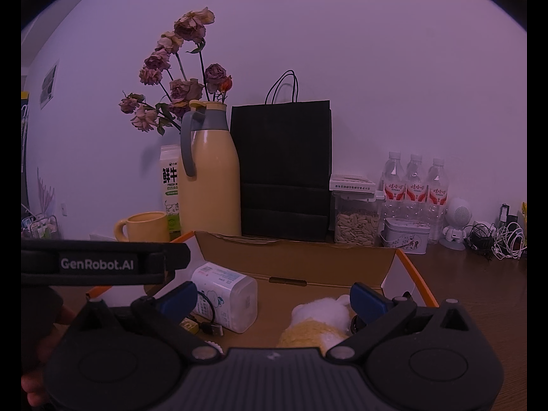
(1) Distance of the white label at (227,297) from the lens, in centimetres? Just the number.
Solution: 22.3
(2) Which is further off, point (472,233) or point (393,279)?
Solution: point (472,233)
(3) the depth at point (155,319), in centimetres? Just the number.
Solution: 7.0
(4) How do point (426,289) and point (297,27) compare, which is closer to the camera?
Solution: point (426,289)
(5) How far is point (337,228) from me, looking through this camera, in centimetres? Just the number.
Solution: 51.9
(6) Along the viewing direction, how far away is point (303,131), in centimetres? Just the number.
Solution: 49.2
